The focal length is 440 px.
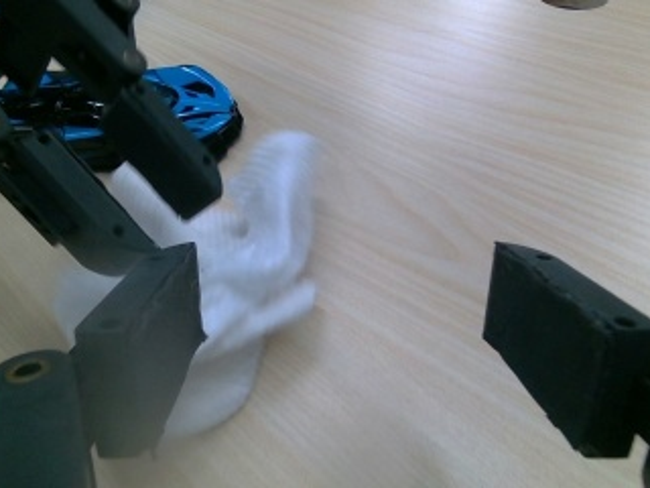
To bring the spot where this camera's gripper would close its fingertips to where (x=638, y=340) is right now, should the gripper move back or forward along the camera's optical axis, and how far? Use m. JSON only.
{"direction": "back", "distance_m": 0.049}

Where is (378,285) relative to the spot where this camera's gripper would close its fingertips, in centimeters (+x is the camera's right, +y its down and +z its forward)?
(1.8, 1.1, 7.2)

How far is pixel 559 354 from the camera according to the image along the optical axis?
7.3 centimetres

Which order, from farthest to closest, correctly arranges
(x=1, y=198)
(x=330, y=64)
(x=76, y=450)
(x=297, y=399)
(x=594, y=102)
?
(x=330, y=64) > (x=594, y=102) > (x=1, y=198) > (x=297, y=399) > (x=76, y=450)

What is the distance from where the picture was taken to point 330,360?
0.164 metres

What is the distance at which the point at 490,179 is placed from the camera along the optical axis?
220 millimetres

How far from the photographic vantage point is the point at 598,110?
0.825 ft

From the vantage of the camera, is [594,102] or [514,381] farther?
[594,102]

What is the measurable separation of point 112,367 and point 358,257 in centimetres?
14.0

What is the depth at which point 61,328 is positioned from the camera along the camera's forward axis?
0.577ft

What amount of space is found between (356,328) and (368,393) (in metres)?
0.026

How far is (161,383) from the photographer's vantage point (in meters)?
0.071

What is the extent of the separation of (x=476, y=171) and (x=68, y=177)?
184mm

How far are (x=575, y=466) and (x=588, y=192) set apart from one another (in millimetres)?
127

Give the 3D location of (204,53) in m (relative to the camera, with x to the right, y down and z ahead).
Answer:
(-0.088, -0.137, 0.315)

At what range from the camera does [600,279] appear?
0.182 m

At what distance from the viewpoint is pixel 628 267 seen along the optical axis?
0.185 metres

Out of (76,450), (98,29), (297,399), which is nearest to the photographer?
(76,450)

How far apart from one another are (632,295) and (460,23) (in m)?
0.234

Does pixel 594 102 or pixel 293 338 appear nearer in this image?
pixel 293 338

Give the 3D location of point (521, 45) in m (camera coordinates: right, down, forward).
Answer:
(0.131, -0.132, 0.299)

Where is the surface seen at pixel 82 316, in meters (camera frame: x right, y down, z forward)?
(-0.100, 0.030, 0.177)

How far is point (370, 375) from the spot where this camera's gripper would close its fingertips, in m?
0.064

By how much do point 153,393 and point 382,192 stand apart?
16.7 centimetres

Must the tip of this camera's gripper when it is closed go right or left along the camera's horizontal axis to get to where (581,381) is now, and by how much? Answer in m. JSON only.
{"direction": "right", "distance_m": 0.035}

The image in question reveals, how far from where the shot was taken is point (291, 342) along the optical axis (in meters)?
0.169
